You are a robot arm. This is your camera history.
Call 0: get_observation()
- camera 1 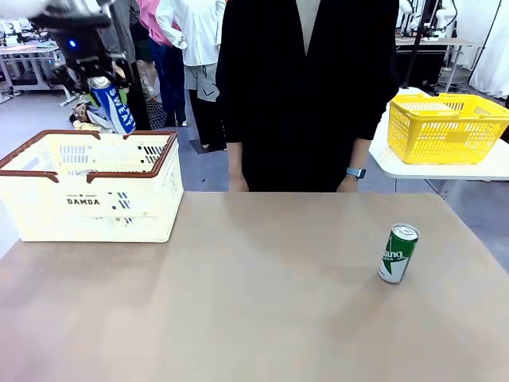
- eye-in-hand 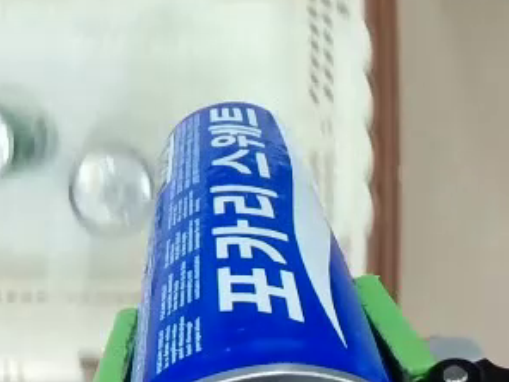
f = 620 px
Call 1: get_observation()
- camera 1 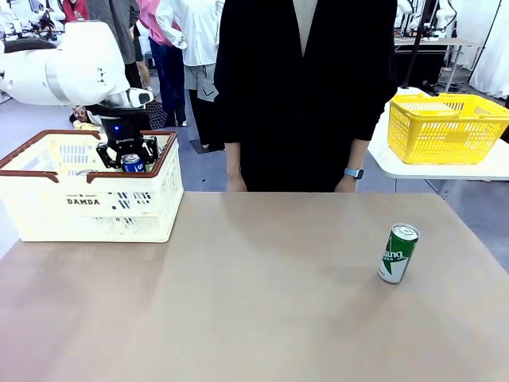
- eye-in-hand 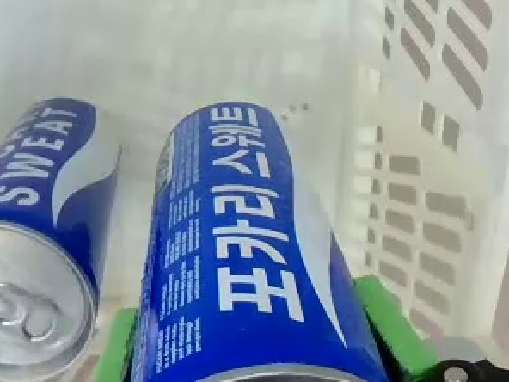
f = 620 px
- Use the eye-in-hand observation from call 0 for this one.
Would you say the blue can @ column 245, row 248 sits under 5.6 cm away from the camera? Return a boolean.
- False
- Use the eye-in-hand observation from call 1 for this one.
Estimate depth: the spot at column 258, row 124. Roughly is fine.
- 20 cm
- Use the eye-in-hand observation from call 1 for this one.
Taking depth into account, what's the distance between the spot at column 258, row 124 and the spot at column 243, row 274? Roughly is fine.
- 8 cm
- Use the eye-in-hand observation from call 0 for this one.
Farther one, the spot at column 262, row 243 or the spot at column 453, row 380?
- The spot at column 262, row 243
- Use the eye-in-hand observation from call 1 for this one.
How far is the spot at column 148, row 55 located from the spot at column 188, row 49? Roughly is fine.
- 2 cm
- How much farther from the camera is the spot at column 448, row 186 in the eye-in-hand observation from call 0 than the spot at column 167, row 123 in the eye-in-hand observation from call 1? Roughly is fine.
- 24 cm
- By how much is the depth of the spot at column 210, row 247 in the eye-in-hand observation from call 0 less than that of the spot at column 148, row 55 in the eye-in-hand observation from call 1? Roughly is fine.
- 14 cm
